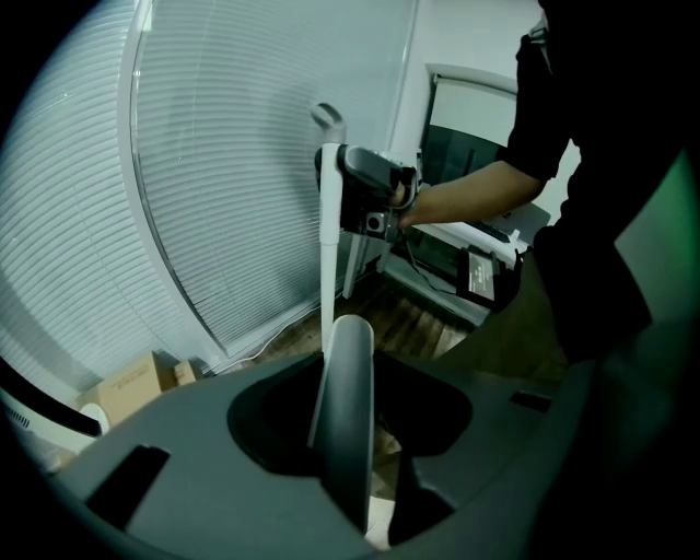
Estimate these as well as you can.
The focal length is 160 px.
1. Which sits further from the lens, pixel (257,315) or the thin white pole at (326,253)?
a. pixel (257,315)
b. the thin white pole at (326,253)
a
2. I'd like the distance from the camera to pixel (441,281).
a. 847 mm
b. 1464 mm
b
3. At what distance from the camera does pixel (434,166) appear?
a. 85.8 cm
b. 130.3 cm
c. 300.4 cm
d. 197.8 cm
a
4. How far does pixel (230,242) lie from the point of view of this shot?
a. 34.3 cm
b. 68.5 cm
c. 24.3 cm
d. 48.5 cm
d
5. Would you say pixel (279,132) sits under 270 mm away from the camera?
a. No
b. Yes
a
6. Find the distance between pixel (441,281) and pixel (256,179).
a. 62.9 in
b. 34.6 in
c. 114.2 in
a
